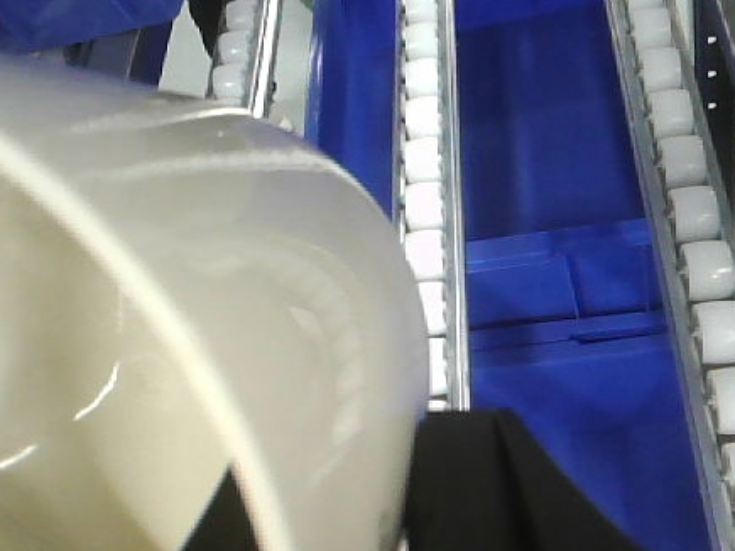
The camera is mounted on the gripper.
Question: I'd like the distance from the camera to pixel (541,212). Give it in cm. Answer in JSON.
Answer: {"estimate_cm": 87.2}

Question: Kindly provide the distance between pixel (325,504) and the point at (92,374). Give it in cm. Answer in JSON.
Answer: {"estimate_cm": 10.3}

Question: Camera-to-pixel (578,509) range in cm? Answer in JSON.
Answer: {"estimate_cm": 8.5}

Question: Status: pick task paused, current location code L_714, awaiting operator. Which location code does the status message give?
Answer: The location code is L_714.

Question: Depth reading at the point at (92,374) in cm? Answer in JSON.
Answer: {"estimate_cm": 16.9}

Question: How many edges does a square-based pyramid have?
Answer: A square-based pyramid has eight edges.

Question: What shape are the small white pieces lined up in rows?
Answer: Short cylinders

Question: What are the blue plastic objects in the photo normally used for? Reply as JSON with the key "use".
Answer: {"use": "holding and storing items"}

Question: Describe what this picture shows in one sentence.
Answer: A large, blurry, off-white rounded object fills the left side in front of blue plastic bins and metal rails lined with small white rollers.

